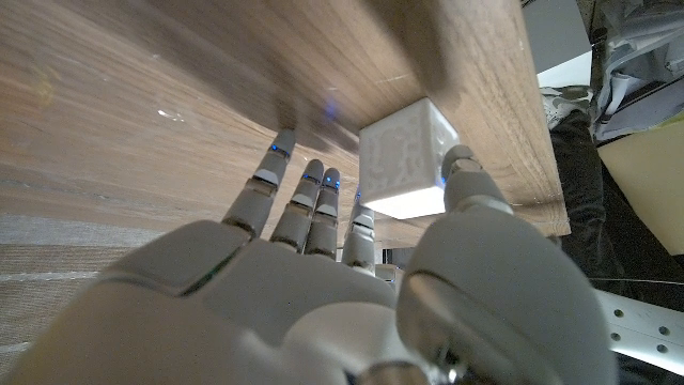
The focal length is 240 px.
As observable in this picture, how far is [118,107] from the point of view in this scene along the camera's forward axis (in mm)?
159

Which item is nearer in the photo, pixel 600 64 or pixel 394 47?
pixel 394 47

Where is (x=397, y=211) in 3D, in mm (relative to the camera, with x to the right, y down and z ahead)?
(42, 8, 165)

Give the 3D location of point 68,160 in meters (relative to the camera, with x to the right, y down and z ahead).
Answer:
(-0.261, -0.034, 0.230)

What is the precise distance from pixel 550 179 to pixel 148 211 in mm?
588

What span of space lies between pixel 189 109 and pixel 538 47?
124.6cm

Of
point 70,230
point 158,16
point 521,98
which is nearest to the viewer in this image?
point 158,16

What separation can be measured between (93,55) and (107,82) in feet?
0.070

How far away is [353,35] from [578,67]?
1259 millimetres

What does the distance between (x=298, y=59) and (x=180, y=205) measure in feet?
1.173

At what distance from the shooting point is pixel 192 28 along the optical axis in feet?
0.355

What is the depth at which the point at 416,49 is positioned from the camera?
116 millimetres

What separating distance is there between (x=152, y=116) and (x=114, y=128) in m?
0.043

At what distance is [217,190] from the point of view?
1.045 feet

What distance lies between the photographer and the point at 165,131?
0.185 m

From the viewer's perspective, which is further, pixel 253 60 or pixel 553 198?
pixel 553 198

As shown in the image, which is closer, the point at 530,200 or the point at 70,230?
the point at 530,200

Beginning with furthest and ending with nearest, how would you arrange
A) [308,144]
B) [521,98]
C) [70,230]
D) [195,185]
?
1. [70,230]
2. [195,185]
3. [308,144]
4. [521,98]

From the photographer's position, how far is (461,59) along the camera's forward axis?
122 mm

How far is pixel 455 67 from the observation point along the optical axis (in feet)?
0.415

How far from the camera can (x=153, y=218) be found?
0.460 m

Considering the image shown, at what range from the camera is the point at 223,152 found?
0.710 ft

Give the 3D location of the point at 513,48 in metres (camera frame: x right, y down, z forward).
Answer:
(0.087, -0.068, 0.117)
